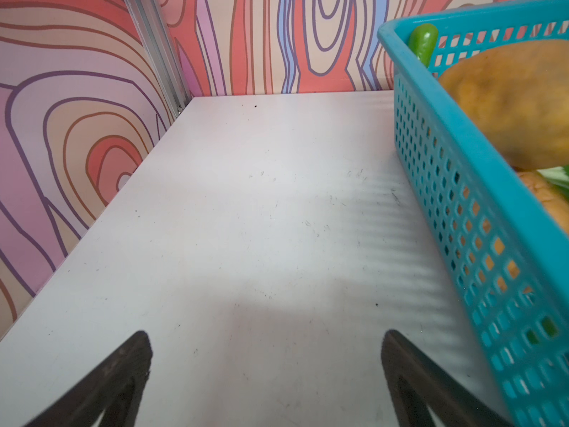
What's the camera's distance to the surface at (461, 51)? ~23.4 centimeters
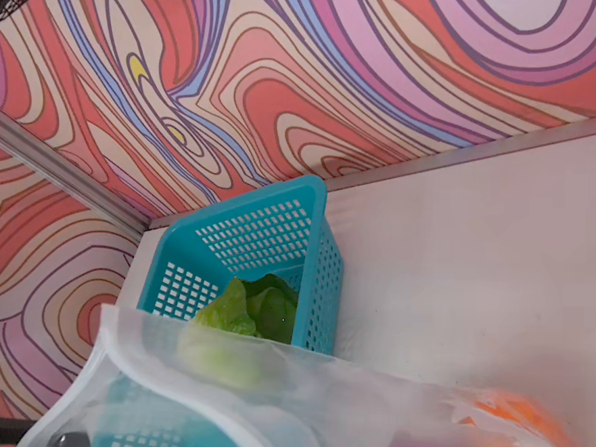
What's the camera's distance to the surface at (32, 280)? ~78.0 centimeters
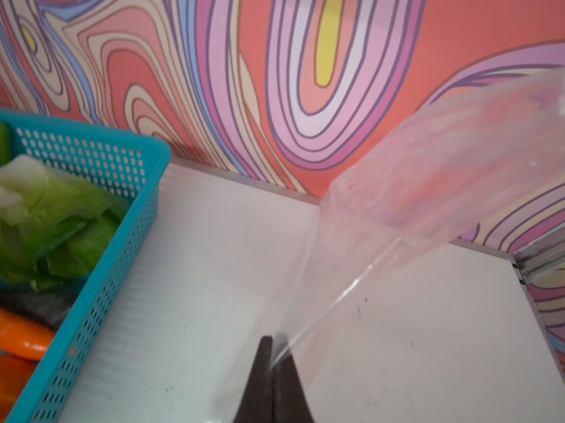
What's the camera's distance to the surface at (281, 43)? ~31.9 centimeters
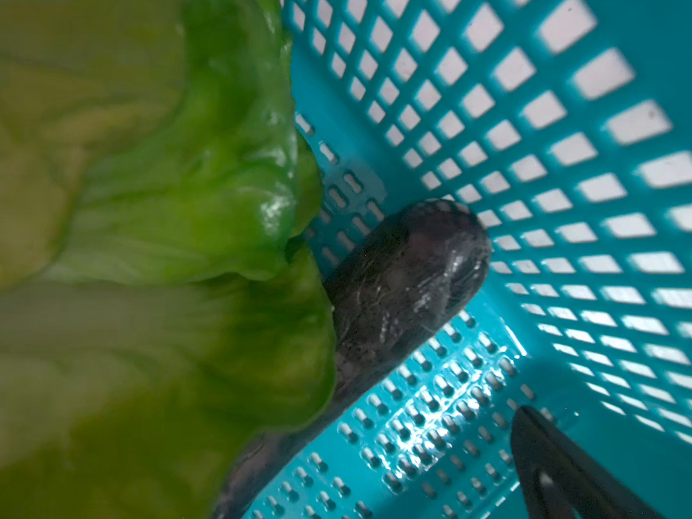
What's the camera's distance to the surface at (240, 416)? ~7.1 centimeters
